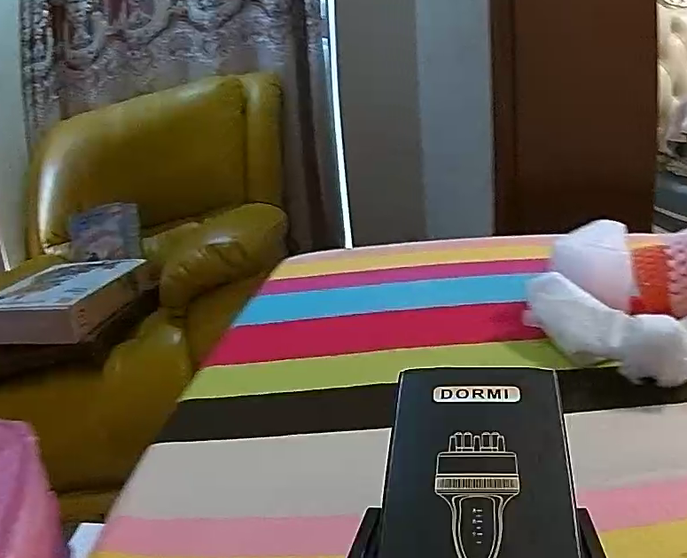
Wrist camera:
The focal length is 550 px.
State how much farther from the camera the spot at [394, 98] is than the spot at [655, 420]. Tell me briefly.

About 1337 mm.

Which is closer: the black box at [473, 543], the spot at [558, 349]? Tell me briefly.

the black box at [473, 543]

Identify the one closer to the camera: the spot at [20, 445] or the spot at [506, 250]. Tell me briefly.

That would be the spot at [20, 445].

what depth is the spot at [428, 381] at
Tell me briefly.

The depth is 128 mm.

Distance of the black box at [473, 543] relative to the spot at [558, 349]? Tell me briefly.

It's about 241 mm.

